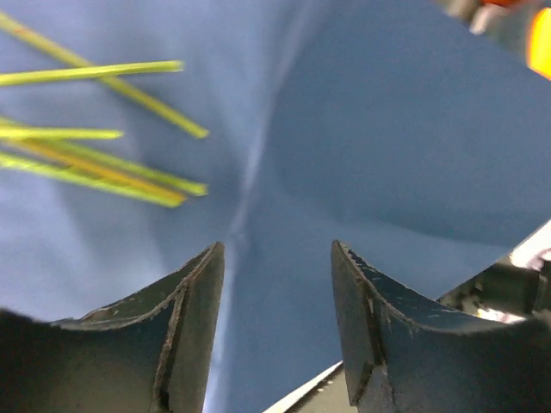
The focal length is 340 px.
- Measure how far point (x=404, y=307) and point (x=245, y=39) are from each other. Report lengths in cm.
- ~22.3 centimeters
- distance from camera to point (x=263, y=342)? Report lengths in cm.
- ~24.4 centimeters
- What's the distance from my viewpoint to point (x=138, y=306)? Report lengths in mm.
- ~80 millimeters
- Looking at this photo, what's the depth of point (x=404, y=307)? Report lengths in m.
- ~0.078 meters
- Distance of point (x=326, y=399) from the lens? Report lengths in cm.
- ~30.1 centimeters
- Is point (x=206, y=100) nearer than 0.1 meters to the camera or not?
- no
